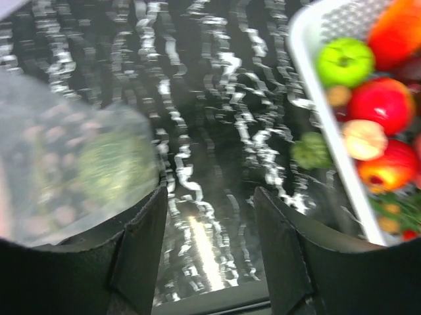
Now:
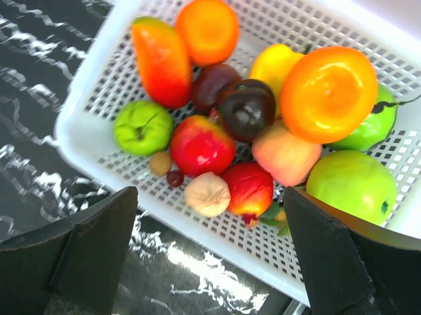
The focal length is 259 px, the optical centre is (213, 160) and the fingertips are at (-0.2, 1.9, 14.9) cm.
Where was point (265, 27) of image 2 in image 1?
out of view
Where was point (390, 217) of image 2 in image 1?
out of view
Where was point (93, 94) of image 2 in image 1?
[339, 8]
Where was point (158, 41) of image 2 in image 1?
out of view
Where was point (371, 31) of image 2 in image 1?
out of view
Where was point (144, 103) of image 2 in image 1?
[363, 43]
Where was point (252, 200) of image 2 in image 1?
[393, 169]
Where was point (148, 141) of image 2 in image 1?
[346, 71]
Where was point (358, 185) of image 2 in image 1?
out of view
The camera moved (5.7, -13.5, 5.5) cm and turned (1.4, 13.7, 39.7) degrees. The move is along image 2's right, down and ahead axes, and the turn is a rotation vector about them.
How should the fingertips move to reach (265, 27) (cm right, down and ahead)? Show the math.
In image 1: out of view, so can't triangulate
Depth ≈ 30.1 cm
Right of the camera ≈ 6.2 cm
Down from the camera ≈ -15.7 cm
Offset = (right, down, depth) - fingertips = (6.2, -15.7, 30.1) - (-0.2, 1.9, 14.9) = (6.4, -17.6, 15.2) cm
Would the fingertips close on that exact spot? no
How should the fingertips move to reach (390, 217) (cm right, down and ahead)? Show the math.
In image 1: out of view, so can't triangulate
Depth ≈ 24.8 cm
Right of the camera ≈ 17.3 cm
Down from the camera ≈ 5.6 cm
Offset = (right, down, depth) - fingertips = (17.3, 5.6, 24.8) - (-0.2, 1.9, 14.9) = (17.5, 3.7, 9.9) cm
Would the fingertips close on that exact spot? no
